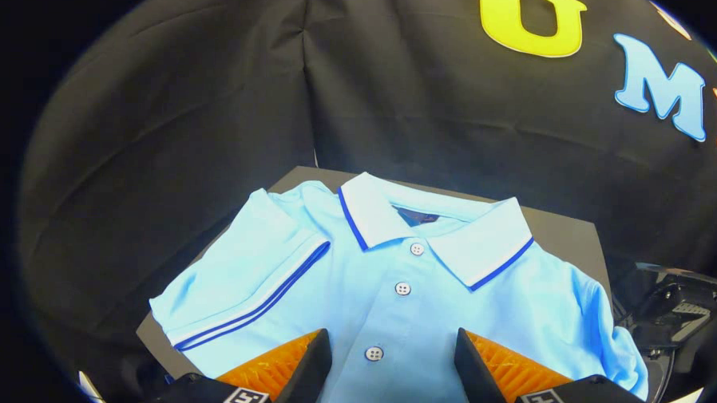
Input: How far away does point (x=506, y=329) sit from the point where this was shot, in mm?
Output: 129mm.
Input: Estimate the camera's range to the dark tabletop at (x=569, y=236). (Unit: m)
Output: 0.202m.
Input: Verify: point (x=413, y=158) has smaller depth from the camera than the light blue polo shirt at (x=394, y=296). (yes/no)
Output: No.
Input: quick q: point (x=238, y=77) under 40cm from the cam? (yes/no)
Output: No.
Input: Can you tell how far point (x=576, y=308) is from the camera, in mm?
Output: 122mm.
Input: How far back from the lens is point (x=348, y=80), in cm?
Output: 69.7cm.
